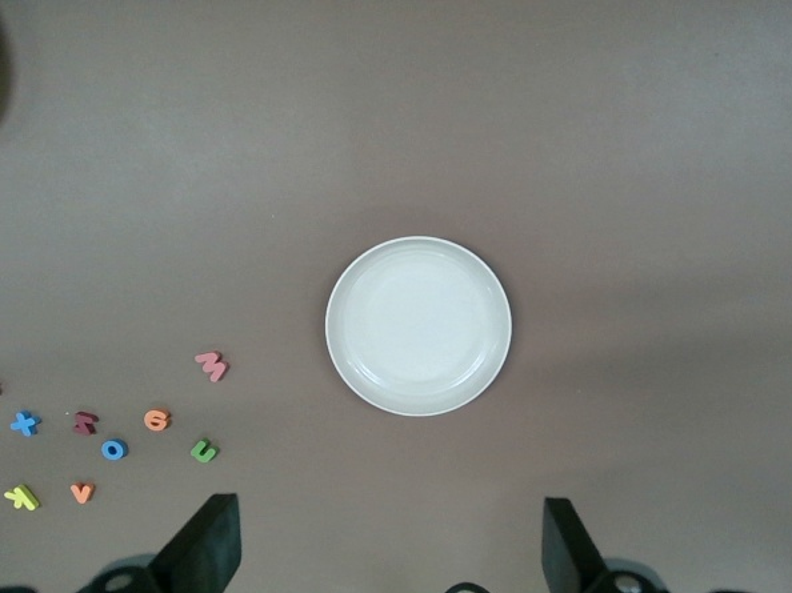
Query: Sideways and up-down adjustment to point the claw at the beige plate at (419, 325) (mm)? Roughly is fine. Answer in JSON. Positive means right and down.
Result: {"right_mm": 3, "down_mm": -8}
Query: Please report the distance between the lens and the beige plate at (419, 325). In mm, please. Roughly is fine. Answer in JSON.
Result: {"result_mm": 572}
